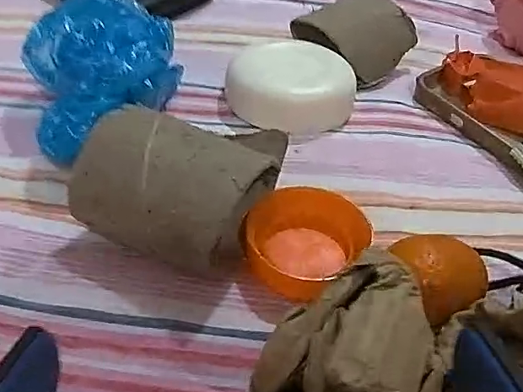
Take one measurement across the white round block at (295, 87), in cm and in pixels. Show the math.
True span ≈ 5.8 cm
Edges: (226, 73), (353, 99)
Span in pixels = √((353 - 226)² + (99 - 73)²) = 130 px
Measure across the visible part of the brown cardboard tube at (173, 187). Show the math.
True span ≈ 4.3 cm
Edges: (161, 259), (185, 122)
Span in pixels = √((185 - 161)² + (259 - 122)²) = 139 px
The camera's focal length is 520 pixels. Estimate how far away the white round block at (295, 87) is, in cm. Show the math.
Depth = focal length × true span / span in pixels = 520 × 5.8 / 130 = 23.2 cm
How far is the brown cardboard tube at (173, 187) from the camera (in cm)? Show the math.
Depth = focal length × true span / span in pixels = 520 × 4.3 / 139 = 16.1 cm
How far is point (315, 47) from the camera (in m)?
0.246
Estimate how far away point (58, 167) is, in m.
0.193
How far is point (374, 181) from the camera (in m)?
0.202
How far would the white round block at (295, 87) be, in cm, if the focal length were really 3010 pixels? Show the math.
Depth = focal length × true span / span in pixels = 3010 × 5.8 / 130 = 134.3 cm
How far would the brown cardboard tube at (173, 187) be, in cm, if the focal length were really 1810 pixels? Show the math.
Depth = focal length × true span / span in pixels = 1810 × 4.3 / 139 = 56.0 cm
